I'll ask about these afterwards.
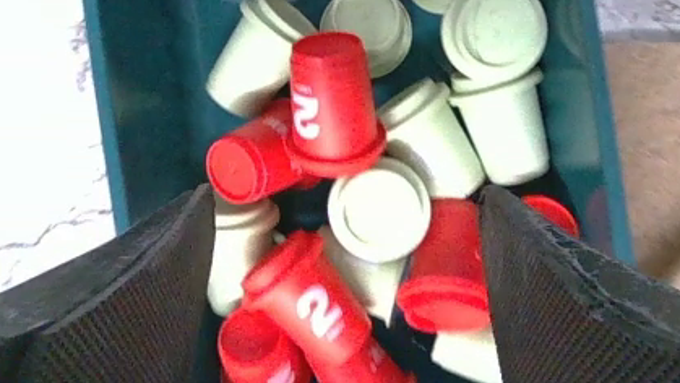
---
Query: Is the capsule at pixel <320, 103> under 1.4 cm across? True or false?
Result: false
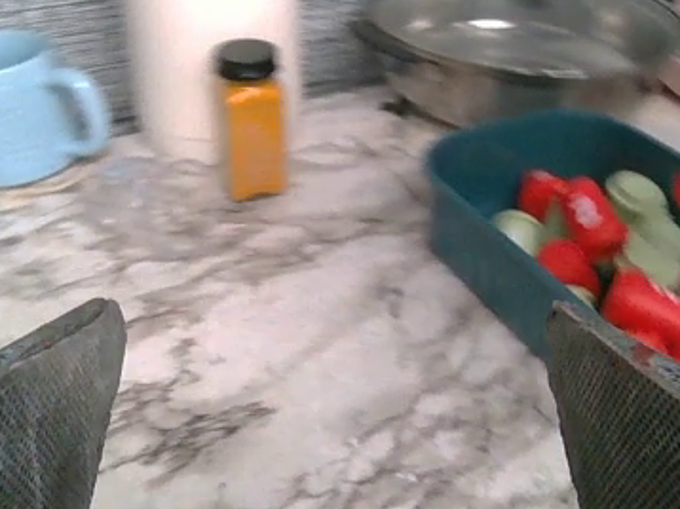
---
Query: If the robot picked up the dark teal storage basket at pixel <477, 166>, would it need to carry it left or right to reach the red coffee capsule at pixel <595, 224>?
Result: right
